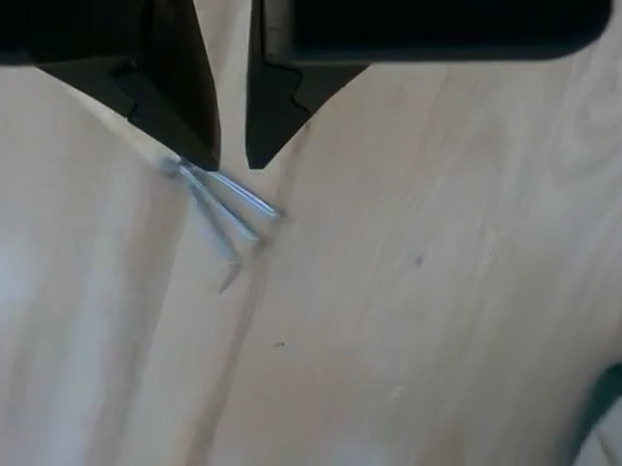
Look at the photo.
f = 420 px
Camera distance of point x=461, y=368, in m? 0.181
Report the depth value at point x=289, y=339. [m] 0.195
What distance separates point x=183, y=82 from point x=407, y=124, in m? 0.119
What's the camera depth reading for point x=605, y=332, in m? 0.169
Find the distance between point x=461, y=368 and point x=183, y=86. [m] 0.161
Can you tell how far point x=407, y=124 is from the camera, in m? 0.174
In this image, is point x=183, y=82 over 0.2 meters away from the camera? no
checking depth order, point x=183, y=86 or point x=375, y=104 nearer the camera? point x=183, y=86
